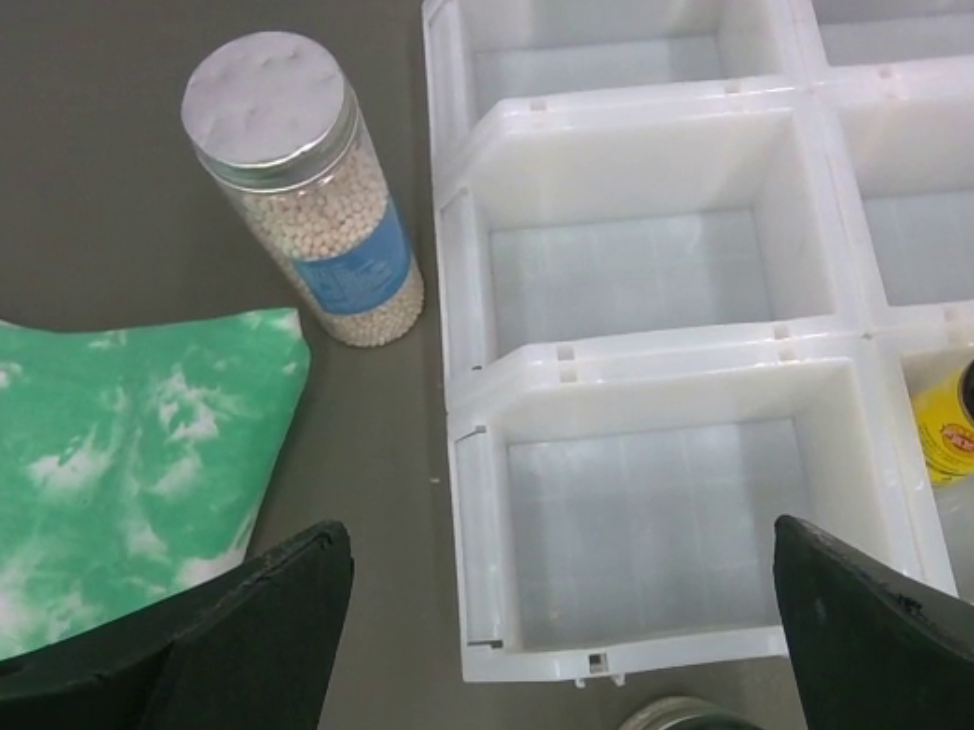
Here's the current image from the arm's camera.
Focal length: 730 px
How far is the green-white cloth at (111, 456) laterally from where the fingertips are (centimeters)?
21.0cm left.
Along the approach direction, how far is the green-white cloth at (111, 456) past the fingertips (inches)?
Approximately 5.1in.
